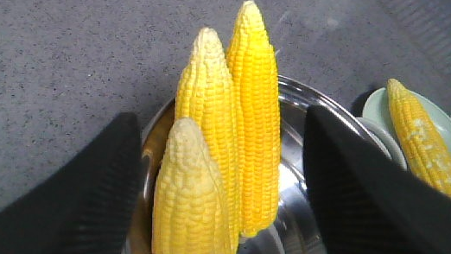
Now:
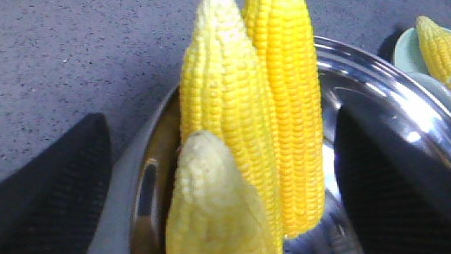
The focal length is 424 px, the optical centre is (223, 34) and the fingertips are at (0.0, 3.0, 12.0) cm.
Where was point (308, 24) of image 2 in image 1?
[273, 64]
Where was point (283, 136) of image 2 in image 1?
[248, 146]
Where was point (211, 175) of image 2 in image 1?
[188, 144]
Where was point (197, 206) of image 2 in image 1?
[177, 164]
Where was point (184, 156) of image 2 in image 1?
[173, 130]
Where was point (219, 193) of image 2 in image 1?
[192, 157]
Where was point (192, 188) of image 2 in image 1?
[175, 151]
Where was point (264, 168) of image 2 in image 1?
[229, 162]
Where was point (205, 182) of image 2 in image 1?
[184, 148]
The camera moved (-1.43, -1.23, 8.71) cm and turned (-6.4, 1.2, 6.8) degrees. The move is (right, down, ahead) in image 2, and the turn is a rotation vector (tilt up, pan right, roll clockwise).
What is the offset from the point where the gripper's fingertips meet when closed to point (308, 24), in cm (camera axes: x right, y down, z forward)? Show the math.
Match in image 1: (273, 64)
Lens distortion: small
With the camera's turn undone = (273, 64) rotated by (6.4, -1.2, -6.8) degrees = (264, 11)
Disparity in x = 264 - 308 = -44 px
Pixels from centre = 264 - 223 = 41 px
Depth = (focal length * move right - pixels from centre * move ahead) / disparity = (424 * (-1.43) - 41 * 8.71) / (-44) = (-606.32 - 357.11) / (-44) = -963.43 / (-44) = 21.9 cm
Right of the camera = (x - centre x) * depth / focal length = (308 - 223) * 21.9 / 424 = 4.4 cm
Down from the camera = (y - centre y) * depth / focal length = (24 - 34) * 21.9 / 424 = -0.5 cm
From the fingertips = (right, down, depth) - fingertips = (4.4, -0.5, 21.9) - (0.0, 3.0, 12.0) = (4.4, -3.5, 9.9) cm
If I closed now, would that point be between the fingertips? no
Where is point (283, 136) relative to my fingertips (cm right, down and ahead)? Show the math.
Match in image 1: (248, 146)
Lens distortion: small
With the camera's turn undone = (248, 146) rotated by (6.4, -1.2, -6.8) degrees = (249, 93)
Disparity in y = 93 - 136 = -43 px
Pixels from centre = 93 - 34 = 59 px
Depth = (focal length * move down - pixels from centre * move ahead) / disparity = (424 * (-1.23) - 59 * 8.71) / (-43) = (-521.52 - 513.89) / (-43) = -1035.41 / (-43) = 24.1 cm
Right of the camera = (x - centre x) * depth / focal length = (283 - 223) * 24.1 / 424 = 3.4 cm
Down from the camera = (y - centre y) * depth / focal length = (136 - 34) * 24.1 / 424 = 5.8 cm
From the fingertips = (right, down, depth) - fingertips = (3.4, 5.8, 24.1) - (0.0, 3.0, 12.0) = (3.4, 2.8, 12.1) cm
If I closed now, would that point be between the fingertips? no
